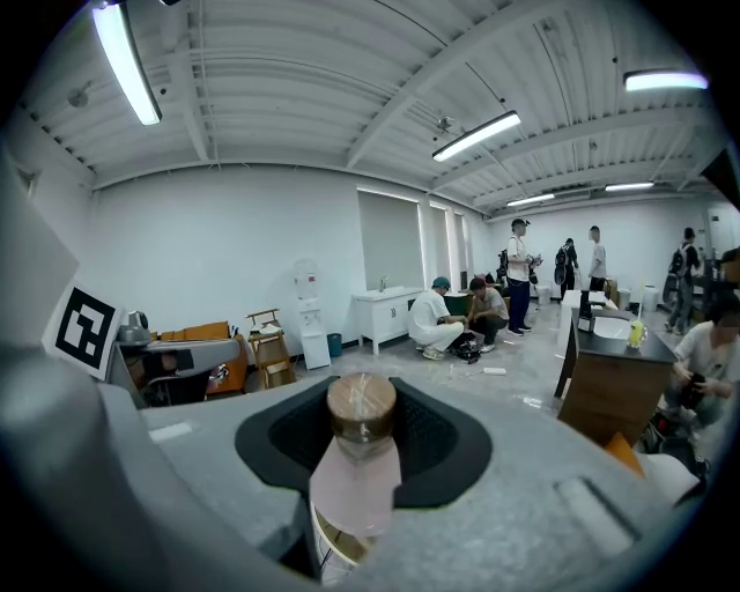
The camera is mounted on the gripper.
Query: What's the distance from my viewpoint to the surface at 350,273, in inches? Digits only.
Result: 98.3
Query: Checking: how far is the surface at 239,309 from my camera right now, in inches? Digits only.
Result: 70.1
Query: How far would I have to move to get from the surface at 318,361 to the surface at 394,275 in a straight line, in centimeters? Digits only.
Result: 184.3
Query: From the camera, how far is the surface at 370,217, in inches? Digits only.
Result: 106.2
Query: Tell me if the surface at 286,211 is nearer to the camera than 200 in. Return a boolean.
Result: true
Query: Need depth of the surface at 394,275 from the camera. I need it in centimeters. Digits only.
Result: 297.7
